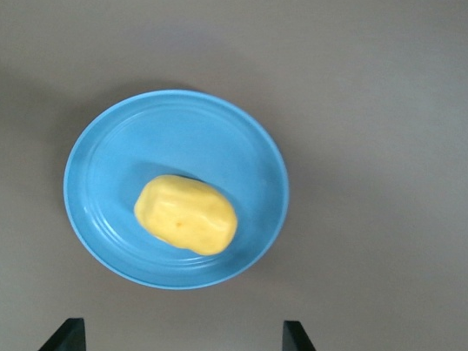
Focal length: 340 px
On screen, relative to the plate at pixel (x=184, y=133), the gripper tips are lower.
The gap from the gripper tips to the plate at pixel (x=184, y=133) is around 17.3 cm.
